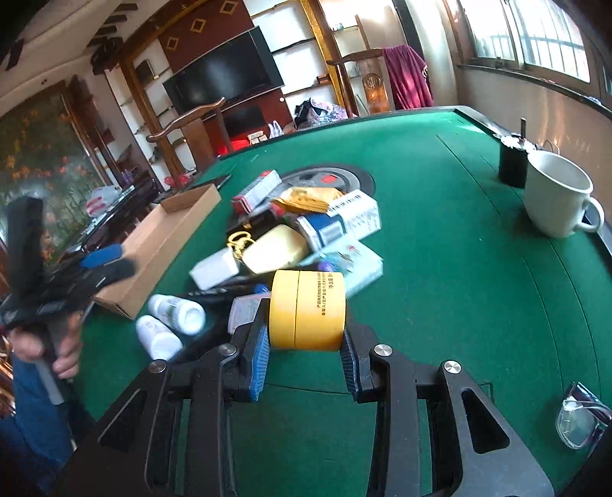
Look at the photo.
which way does the yellow roll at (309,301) need to move to get to the cardboard box at (147,247)? left or right? Answer: left
in this photo, which way does the yellow packet have to slide to end up at the cardboard box at (147,247): right or left? Answer: left
Is the dark television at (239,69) located up or down from the yellow packet, as seen in the picture? Answer: up
Determine whether the yellow roll is down or up from the dark television in the image. Answer: down
Would carrying the cardboard box at (147,247) to the dark television move it farther from the camera or closer to the camera? Answer: farther
I'm curious, is the yellow roll wider than 2 inches? Answer: Nope
